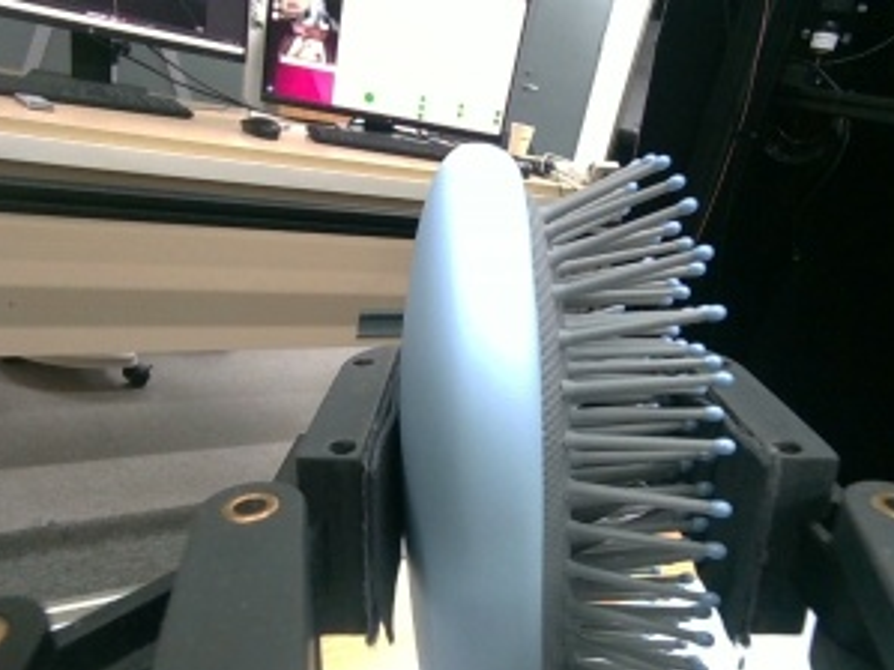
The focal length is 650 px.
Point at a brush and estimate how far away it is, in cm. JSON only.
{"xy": [560, 414], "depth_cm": 8.2}
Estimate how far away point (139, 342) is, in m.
1.261
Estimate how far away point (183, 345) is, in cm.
130.8
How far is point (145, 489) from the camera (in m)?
1.388
